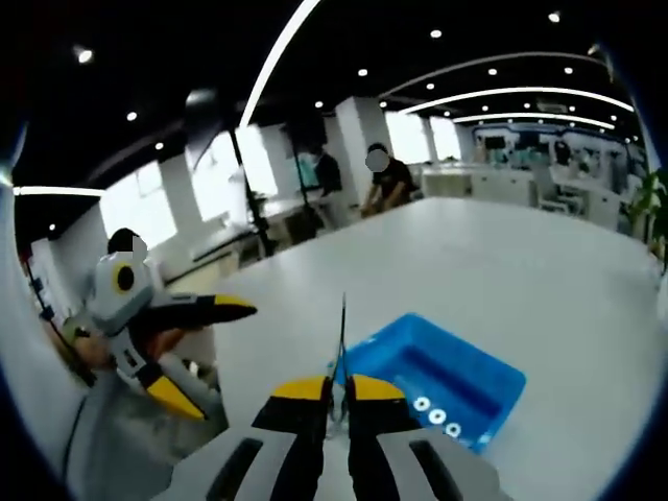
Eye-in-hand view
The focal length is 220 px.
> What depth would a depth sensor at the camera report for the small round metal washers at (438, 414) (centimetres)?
Approx. 17cm
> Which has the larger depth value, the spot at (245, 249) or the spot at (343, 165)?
The spot at (343, 165)
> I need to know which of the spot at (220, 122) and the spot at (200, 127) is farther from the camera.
The spot at (200, 127)
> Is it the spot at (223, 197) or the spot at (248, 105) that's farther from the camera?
The spot at (223, 197)
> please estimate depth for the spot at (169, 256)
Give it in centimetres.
Approx. 318cm
